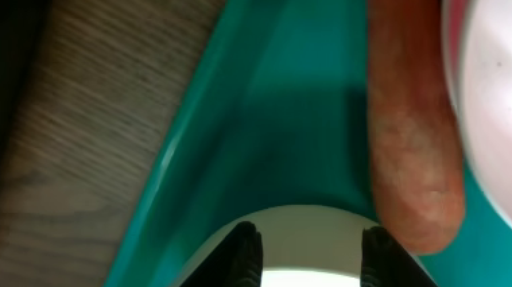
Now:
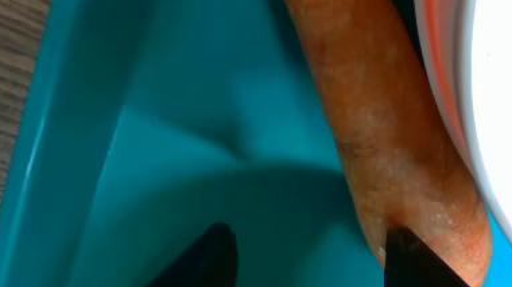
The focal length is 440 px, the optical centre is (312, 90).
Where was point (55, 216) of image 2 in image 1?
[200, 141]
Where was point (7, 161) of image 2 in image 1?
[167, 98]
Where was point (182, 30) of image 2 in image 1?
[309, 16]
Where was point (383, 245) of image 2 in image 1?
on the gripper
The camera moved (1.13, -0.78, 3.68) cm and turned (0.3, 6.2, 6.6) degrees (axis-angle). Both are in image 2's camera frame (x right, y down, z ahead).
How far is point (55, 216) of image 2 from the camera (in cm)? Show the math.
In image 1: (200, 141)
Lens distortion: small
Corrected for the turn = (200, 141) rotated by (-0.3, -6.2, -6.6) degrees = (155, 161)
Parallax in x = 155 - 55 = 100 px
Pixels from centre = 155 - 312 = -157 px
Depth = (focal length * move right - pixels from centre * move ahead) / parallax = (440 * 1.13 - (-157) * 3.68) / 100 = (497.2 - (-577.76)) / 100 = 1074.96 / 100 = 10.7 cm
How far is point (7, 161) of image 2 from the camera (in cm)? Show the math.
In image 1: (167, 98)
Lens distortion: small
Corrected for the turn = (167, 98) rotated by (-0.3, -6.2, -6.6) degrees = (114, 121)
Parallax in x = 114 - 7 = 107 px
Pixels from centre = 114 - 312 = -198 px
Depth = (focal length * move right - pixels from centre * move ahead) / parallax = (440 * 1.13 - (-198) * 3.68) / 107 = (497.2 - (-728.64)) / 107 = 1225.84 / 107 = 11.5 cm
